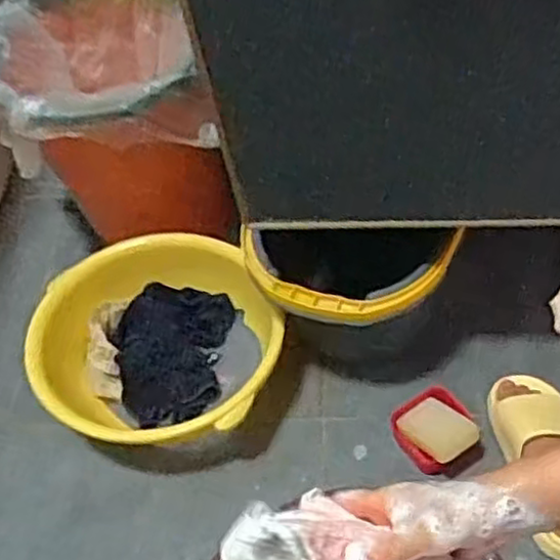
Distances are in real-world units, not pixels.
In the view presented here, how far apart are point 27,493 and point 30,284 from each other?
1.053 feet

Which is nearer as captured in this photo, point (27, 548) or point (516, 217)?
point (516, 217)

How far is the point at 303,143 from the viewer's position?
0.72m

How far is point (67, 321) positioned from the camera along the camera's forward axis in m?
0.97

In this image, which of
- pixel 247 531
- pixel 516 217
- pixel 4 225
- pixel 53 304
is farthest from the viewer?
pixel 4 225

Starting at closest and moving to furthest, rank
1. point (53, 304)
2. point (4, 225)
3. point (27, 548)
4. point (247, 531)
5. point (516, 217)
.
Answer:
point (247, 531)
point (516, 217)
point (27, 548)
point (53, 304)
point (4, 225)

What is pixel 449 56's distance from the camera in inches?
25.61

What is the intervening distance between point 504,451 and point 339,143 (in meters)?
0.39

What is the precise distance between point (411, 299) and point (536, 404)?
0.679 ft

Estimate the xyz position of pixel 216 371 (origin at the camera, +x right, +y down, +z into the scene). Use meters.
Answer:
(-0.077, 0.123, 0.963)

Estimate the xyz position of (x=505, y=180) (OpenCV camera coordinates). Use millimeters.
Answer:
(235, -102, 741)

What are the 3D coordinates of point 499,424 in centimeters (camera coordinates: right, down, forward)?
(26.4, 17.2, 81.7)

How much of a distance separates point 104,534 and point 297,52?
572 mm

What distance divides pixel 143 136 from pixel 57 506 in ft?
1.46

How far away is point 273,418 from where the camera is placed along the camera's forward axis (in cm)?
91.7

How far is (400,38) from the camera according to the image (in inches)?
25.22

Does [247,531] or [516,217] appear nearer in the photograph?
[247,531]

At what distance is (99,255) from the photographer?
989mm

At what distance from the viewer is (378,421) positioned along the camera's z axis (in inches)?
34.51

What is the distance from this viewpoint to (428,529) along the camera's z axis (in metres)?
0.40

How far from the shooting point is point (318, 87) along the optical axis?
0.69 m

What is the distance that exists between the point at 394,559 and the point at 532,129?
0.47 metres
